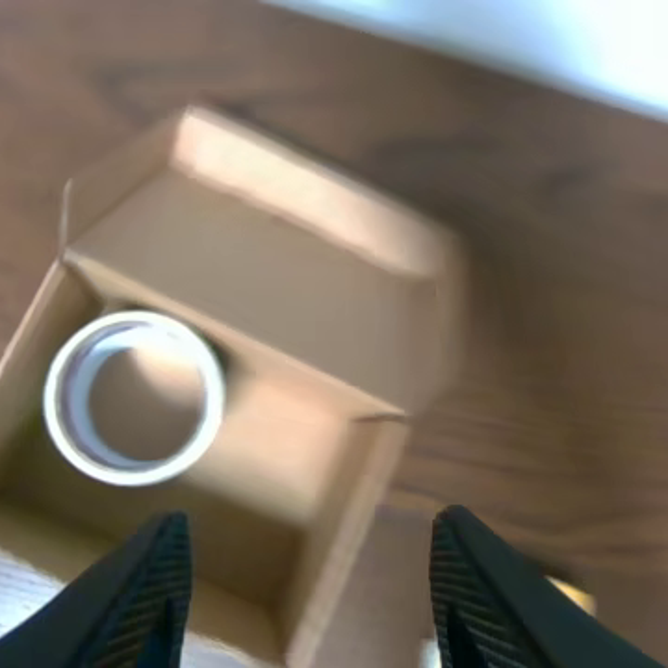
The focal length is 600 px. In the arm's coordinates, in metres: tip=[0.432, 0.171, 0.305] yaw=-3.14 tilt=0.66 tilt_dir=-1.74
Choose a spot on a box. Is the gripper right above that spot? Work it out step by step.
Box: pixel (223, 234)
Where the gripper would land: (248, 487)
Gap right in the image ~ -0.022 m
Gap up in the image ~ 0.152 m
Image right, in the arm's axes = (cos(yaw), sin(yaw)) = (cos(-3.14), sin(-3.14)) = (-1.000, -0.002)
Image up, in the arm's axes = (-sin(yaw), cos(yaw)) = (0.002, -1.000)
Move = gap right * image right + gap up * image up = -0.022 * (-1.000, -0.002) + 0.152 * (0.002, -1.000) = (0.022, -0.152) m
New position = tip + move = (0.432, 0.171) + (0.022, -0.152) = (0.454, 0.019) m
Distance to move = sqrt(0.022**2 + (-0.152)**2) = 0.154 m
Lined up (within 0.02 m)? 0.154 >= 0.02, so no
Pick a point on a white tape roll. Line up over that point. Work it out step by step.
White tape roll: pixel (127, 331)
Where the gripper would land: (248, 487)
Gap right in the image ~ -0.072 m
Gap up in the image ~ 0.086 m
Image right, in the arm's axes = (cos(yaw), sin(yaw)) = (cos(-3.14), sin(-3.14)) = (-1.000, -0.002)
Image up, in the arm's axes = (-sin(yaw), cos(yaw)) = (0.002, -1.000)
Move = gap right * image right + gap up * image up = -0.072 * (-1.000, -0.002) + 0.086 * (0.002, -1.000) = (0.072, -0.086) m
New position = tip + move = (0.432, 0.171) + (0.072, -0.086) = (0.504, 0.085) m
Distance to move = sqrt(0.072**2 + (-0.086)**2) = 0.112 m
Already lined up (within 0.02 m)? 0.112 >= 0.02, so no
